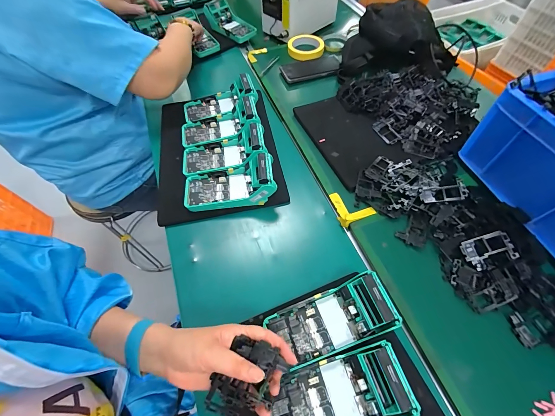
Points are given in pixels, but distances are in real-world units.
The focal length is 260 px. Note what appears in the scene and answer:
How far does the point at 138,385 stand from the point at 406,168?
1.823 feet

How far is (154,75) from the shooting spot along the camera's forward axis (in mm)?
537

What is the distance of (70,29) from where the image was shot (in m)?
0.458

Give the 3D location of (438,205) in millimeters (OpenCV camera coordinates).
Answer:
(270, -5, 438)

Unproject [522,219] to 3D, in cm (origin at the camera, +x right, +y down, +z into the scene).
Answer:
(40.4, 1.9, 43.1)

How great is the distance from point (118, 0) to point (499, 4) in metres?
2.315

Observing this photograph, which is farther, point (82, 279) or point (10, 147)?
point (10, 147)

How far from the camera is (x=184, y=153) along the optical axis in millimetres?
553

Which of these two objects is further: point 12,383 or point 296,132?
point 296,132

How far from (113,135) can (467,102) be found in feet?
2.744

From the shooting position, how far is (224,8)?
2.784 ft

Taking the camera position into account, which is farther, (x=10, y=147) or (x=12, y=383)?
(x=10, y=147)

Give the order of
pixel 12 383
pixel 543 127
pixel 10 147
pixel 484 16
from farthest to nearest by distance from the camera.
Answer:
pixel 484 16, pixel 10 147, pixel 543 127, pixel 12 383

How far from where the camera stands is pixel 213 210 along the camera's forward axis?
19.24 inches

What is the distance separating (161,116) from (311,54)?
448mm

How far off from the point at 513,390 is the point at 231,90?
0.714 metres

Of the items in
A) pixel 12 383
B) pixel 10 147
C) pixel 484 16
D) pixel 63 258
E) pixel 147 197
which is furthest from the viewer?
pixel 484 16

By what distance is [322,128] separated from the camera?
0.571 meters

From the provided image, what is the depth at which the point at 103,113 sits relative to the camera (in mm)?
628

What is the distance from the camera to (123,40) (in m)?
0.490

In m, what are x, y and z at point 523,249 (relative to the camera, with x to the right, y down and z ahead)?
(0.380, 0.064, 0.405)

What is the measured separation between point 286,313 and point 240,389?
112 mm

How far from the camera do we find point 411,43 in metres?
0.595
